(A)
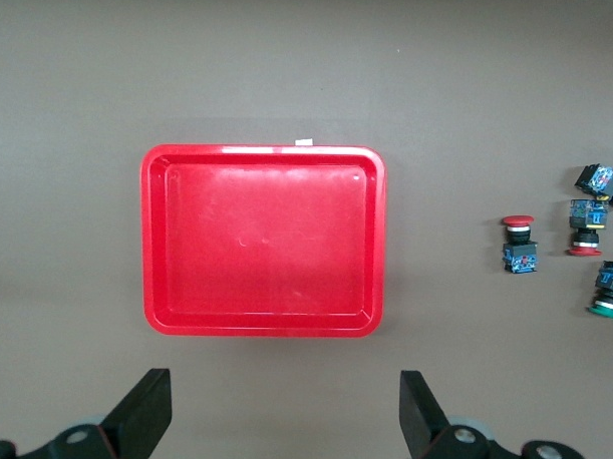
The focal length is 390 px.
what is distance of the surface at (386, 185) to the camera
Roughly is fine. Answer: About 22 in
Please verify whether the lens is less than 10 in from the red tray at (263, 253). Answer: No
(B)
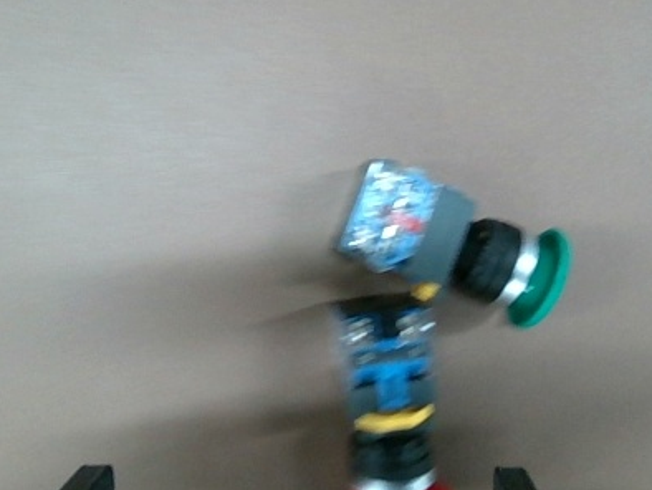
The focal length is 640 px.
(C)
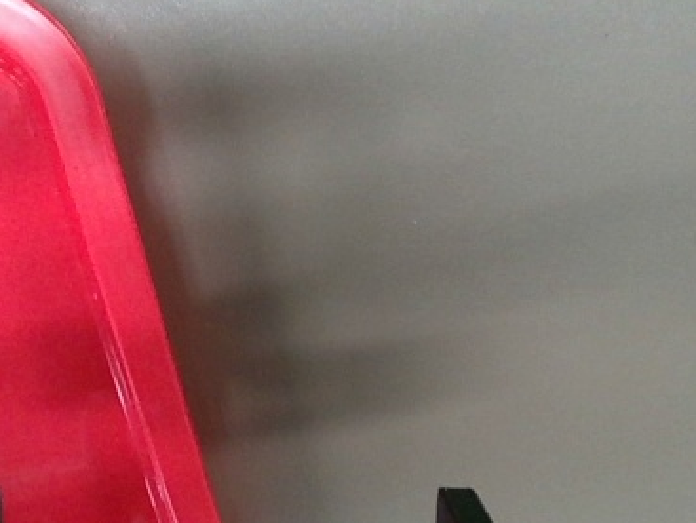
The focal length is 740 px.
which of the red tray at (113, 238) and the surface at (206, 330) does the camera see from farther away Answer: The surface at (206, 330)
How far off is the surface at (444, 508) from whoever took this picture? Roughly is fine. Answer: About 6 in
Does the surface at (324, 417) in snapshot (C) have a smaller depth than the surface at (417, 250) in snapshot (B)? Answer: No
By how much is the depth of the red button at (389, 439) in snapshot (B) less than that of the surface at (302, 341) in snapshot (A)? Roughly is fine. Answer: 14 in
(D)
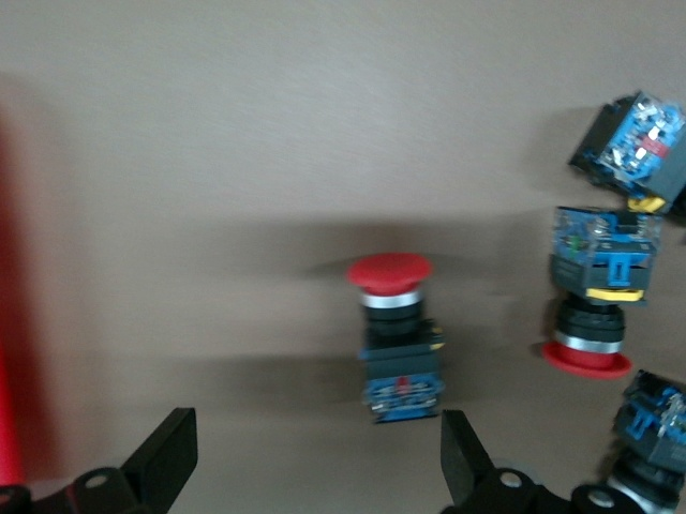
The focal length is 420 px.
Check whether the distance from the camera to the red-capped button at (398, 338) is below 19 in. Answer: Yes
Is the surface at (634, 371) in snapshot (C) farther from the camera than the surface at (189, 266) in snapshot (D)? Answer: Yes
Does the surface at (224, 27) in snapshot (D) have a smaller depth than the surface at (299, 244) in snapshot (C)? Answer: Yes
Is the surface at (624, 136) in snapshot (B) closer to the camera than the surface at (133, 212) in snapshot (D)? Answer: No
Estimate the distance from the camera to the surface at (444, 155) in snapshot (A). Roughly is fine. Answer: About 21 in
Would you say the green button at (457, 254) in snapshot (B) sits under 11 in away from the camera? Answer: Yes
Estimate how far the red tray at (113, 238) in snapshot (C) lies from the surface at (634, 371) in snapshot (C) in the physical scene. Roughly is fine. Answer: About 7 in
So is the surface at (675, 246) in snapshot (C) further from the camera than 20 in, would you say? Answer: No
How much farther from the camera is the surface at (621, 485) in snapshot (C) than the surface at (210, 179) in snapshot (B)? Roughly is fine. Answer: 2 in
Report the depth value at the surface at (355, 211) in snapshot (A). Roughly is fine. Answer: About 22 in
